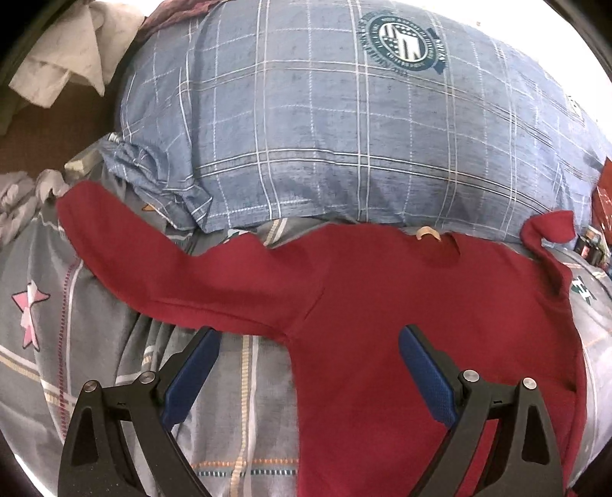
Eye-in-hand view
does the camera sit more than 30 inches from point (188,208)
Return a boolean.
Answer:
False
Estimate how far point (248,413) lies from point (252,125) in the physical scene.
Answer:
14.2 inches
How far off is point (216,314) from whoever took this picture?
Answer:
8.6 inches
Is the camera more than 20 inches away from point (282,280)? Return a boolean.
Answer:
False
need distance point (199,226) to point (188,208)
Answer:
1.6 inches
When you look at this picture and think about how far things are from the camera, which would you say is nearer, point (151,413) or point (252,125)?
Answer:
Point (151,413)
